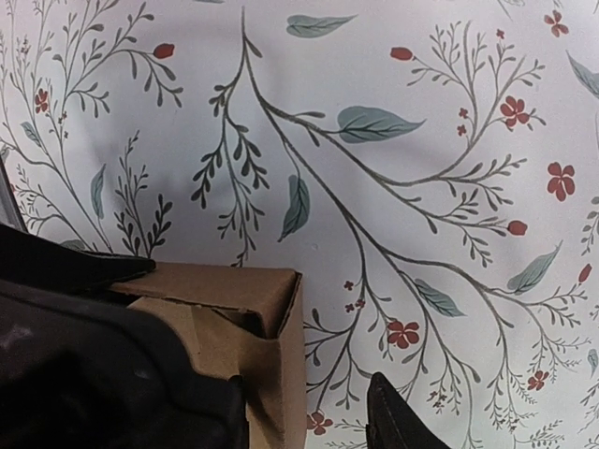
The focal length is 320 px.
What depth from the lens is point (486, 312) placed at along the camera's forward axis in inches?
4.74

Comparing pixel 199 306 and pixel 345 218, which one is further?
pixel 345 218

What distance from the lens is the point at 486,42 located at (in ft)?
0.32

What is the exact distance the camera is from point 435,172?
0.11 meters

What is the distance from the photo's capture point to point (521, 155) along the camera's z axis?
10.4 cm

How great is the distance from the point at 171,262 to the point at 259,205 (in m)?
0.05

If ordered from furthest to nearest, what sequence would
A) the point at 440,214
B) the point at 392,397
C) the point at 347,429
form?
the point at 347,429
the point at 440,214
the point at 392,397

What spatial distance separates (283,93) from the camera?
11.6cm

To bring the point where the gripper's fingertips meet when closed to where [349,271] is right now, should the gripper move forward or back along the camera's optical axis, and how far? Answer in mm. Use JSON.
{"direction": "forward", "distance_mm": 34}

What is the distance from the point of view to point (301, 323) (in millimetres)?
132

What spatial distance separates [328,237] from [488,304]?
7.7 centimetres

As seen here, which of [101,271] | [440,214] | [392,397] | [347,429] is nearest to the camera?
[392,397]

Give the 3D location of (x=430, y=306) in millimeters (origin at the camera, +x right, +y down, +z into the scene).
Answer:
(55, 35, 124)

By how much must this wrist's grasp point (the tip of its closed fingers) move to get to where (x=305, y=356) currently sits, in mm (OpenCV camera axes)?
(1, 10, 47)

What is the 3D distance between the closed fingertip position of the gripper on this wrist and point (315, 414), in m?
0.07

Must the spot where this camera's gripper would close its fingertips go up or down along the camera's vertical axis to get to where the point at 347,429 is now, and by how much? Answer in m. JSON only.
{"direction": "down", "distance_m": 0.061}

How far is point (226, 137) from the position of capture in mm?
124

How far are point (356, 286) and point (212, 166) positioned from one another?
0.08 metres

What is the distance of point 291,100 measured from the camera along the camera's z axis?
0.12m

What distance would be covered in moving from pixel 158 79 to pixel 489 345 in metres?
0.19

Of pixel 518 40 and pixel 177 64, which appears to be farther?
pixel 177 64

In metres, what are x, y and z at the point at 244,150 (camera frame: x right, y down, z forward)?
(-0.022, -0.029, 0.124)

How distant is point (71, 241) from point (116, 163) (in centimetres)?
6.2

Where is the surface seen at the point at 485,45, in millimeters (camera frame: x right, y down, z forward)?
(72, -69, 97)

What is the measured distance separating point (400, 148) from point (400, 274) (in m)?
0.05

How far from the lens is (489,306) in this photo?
0.12 m

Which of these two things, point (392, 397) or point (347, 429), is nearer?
point (392, 397)
